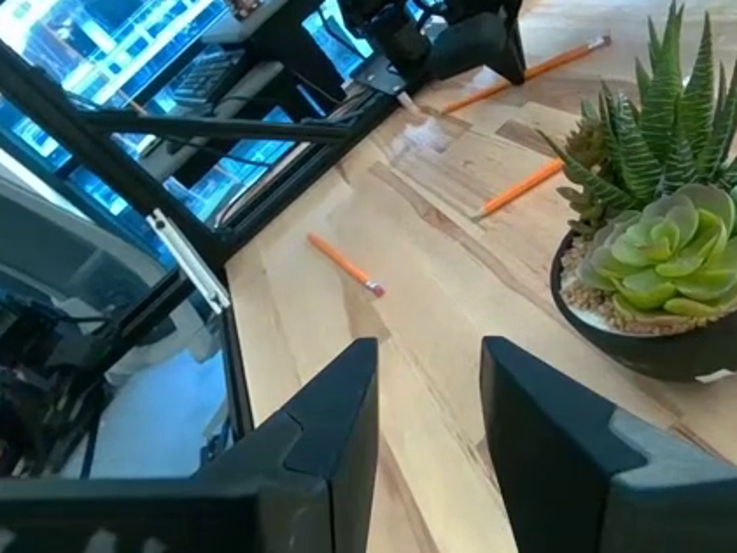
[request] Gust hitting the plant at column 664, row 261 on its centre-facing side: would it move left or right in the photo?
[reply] Right
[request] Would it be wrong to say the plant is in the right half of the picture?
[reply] No
